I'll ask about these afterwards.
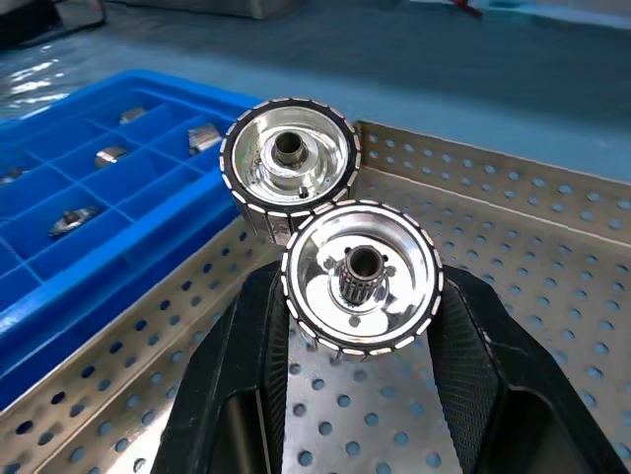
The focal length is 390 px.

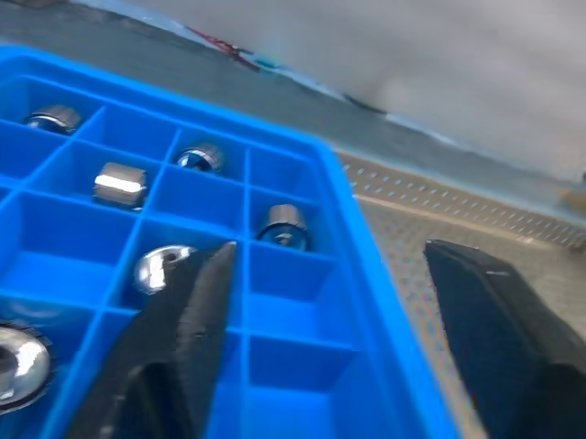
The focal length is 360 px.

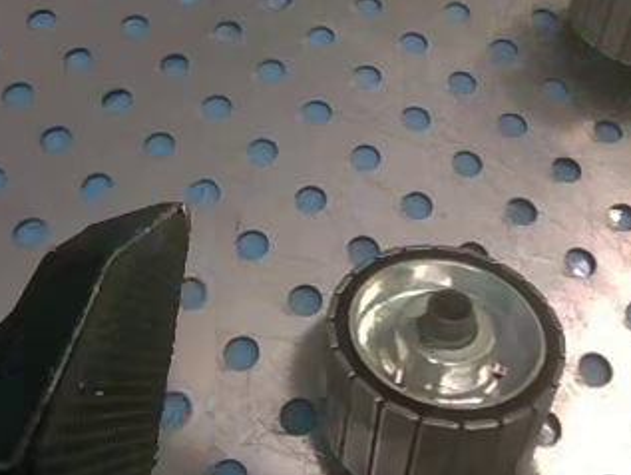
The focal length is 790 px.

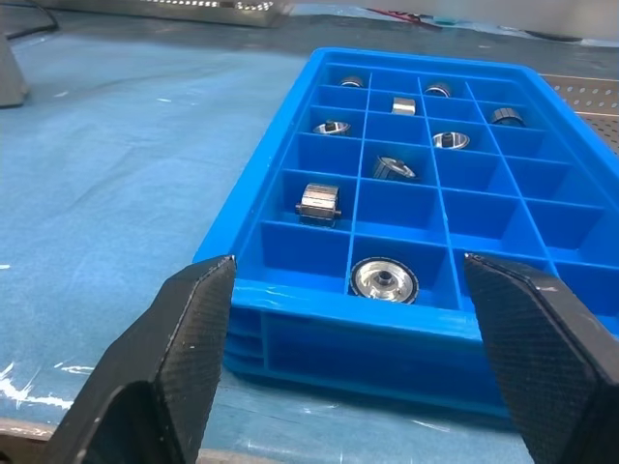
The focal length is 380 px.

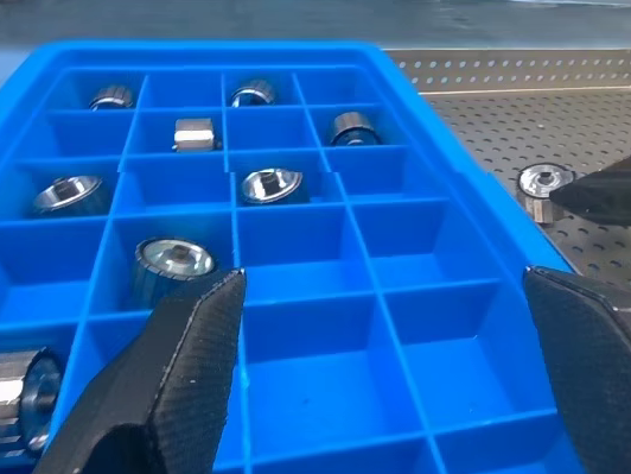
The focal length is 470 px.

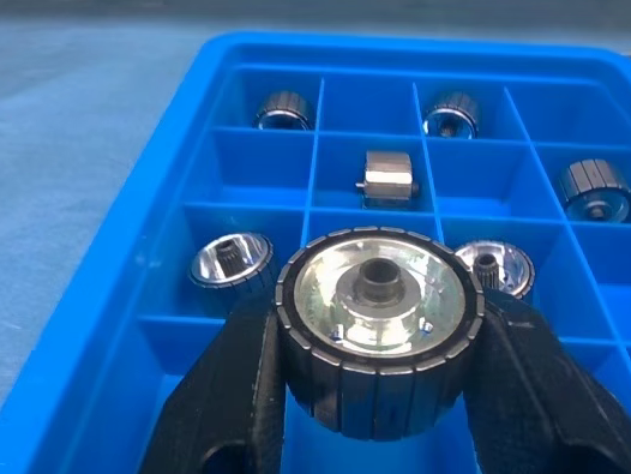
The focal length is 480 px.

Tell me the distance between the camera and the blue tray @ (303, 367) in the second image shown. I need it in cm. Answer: 14.9 cm.
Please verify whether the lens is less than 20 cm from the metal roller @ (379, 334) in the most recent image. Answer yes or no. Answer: Yes.
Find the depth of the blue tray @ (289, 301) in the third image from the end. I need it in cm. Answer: 13.8 cm.
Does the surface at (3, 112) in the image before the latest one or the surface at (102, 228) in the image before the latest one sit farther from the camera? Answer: The surface at (3, 112) in the image before the latest one.
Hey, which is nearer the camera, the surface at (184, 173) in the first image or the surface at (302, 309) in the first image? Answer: The surface at (302, 309) in the first image.
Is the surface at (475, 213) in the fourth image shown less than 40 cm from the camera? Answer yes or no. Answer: Yes.
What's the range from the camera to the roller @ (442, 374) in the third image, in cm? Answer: 11.5 cm.
